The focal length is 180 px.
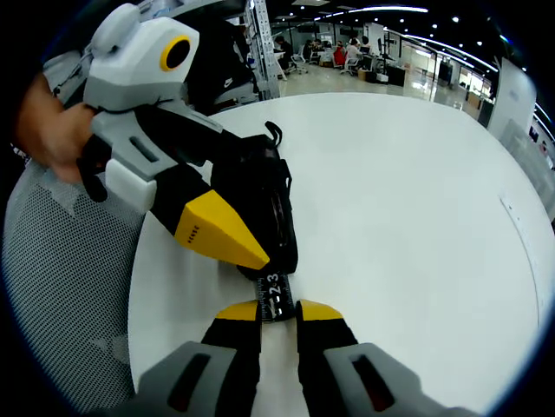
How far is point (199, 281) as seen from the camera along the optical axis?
14.4 centimetres

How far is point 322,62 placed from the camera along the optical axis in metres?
3.69

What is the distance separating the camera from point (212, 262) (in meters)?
0.15

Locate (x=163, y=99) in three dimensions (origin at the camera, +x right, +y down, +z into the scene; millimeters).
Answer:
(-92, -92, 102)

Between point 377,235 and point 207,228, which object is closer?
point 207,228

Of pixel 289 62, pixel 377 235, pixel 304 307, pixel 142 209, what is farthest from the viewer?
pixel 289 62

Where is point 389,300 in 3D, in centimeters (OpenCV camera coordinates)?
(8.6, 6.6, 11.3)

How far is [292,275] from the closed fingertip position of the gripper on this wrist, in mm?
20

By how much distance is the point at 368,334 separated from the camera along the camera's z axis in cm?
10.1

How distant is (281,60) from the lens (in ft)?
11.29

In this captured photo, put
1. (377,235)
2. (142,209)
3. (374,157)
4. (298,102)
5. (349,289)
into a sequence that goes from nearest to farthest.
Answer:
(142,209)
(349,289)
(377,235)
(374,157)
(298,102)

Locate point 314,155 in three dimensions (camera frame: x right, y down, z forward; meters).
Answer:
(0.046, -0.079, 0.227)

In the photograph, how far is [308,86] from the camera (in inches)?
106.34

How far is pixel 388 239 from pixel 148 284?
0.784 ft

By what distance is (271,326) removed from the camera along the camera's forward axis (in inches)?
4.57

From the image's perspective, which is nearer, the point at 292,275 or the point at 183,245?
the point at 183,245

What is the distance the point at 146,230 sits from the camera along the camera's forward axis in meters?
0.19

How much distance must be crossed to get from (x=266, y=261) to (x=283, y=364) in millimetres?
80

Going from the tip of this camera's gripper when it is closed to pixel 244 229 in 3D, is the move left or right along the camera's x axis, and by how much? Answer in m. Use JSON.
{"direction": "left", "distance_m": 0.022}

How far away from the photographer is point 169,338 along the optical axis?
111 millimetres

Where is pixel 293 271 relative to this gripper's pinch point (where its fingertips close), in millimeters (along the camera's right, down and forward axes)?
(6, -21, 2)

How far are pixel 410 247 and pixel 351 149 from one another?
152mm

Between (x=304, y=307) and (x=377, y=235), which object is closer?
(x=304, y=307)

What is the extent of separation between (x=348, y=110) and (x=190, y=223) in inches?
14.65

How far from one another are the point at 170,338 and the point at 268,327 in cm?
9.0

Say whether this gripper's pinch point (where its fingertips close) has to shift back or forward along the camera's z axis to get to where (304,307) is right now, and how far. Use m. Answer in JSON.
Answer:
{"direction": "back", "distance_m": 0.029}

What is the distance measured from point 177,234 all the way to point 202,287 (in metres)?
0.08
